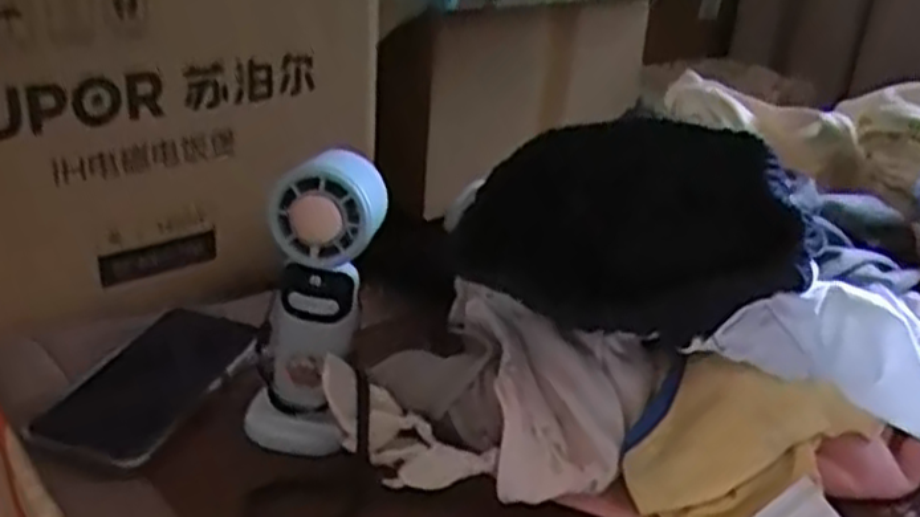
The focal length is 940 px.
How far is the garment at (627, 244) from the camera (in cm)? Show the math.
Endpoints: (456, 225), (804, 285)
Actual size ≈ 19.0 cm
Apparent size = √((804 − 456)² + (285 − 225)²) = 353 px
Distance from the camera = focal length × actual size ÷ apparent size = 940 × 19.0 ÷ 353 = 50.6 cm
